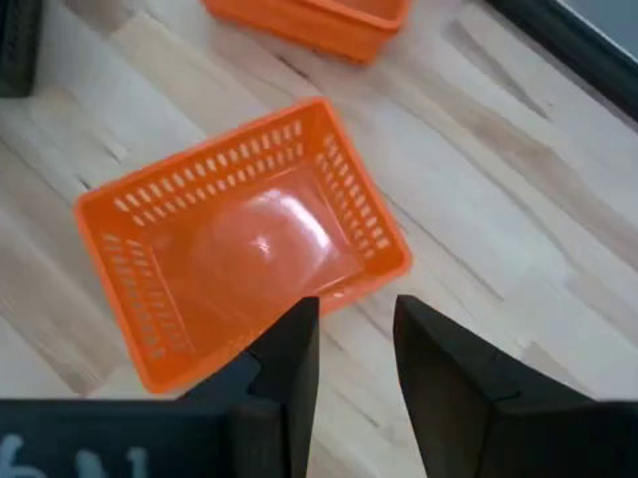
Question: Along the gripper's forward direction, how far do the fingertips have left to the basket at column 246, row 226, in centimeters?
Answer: 17.5

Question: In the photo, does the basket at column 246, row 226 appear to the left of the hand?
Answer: Yes

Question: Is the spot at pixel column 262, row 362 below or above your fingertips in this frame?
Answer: Below

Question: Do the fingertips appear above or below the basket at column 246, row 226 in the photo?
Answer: Below

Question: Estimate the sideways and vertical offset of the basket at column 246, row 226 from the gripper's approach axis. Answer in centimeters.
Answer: left: 5.9 and down: 3.5

